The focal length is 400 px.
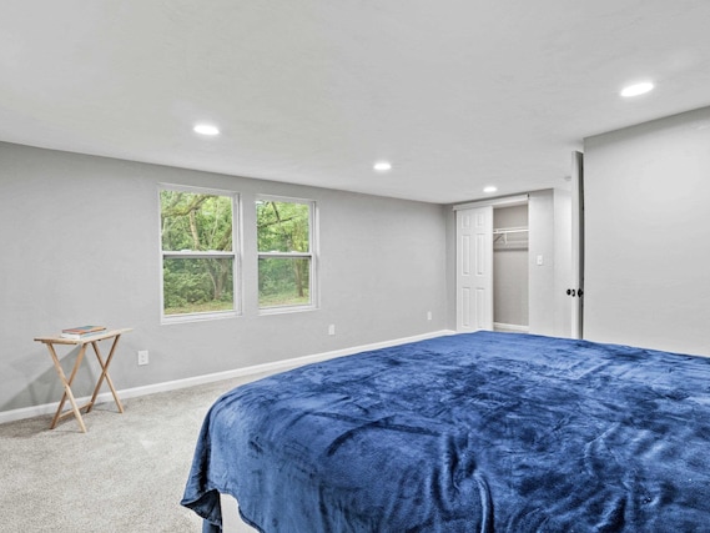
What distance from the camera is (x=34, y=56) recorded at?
1.91m

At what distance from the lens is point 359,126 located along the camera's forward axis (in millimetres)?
2819

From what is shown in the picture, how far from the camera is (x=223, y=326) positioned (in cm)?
425

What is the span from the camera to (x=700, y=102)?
235cm

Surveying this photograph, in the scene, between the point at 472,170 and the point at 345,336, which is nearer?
the point at 472,170

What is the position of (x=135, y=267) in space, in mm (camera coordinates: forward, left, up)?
(3761, 2008, -12)

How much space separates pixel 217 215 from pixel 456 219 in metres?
3.69

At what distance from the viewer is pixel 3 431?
3.00 m

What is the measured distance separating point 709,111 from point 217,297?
4340 mm

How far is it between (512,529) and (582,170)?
3.19 m

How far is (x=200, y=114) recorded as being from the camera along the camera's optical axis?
260 cm

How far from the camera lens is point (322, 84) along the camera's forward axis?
2174mm

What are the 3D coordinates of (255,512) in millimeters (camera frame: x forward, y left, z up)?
(1238, 304, -752)

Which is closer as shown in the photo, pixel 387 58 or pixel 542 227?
pixel 387 58

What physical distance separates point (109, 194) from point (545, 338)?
373 centimetres

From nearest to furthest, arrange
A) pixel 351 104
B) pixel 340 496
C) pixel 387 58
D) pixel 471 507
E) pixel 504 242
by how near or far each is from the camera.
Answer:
pixel 471 507, pixel 340 496, pixel 387 58, pixel 351 104, pixel 504 242

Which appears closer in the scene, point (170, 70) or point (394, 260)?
point (170, 70)

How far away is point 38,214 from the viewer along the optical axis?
3322 millimetres

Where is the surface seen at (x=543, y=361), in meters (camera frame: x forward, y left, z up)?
(1.85, -0.89, -0.45)

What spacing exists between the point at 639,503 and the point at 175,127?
312 centimetres

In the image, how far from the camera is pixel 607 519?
72cm

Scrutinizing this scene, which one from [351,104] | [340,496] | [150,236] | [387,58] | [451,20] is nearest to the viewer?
[340,496]

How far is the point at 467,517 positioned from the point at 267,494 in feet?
2.14
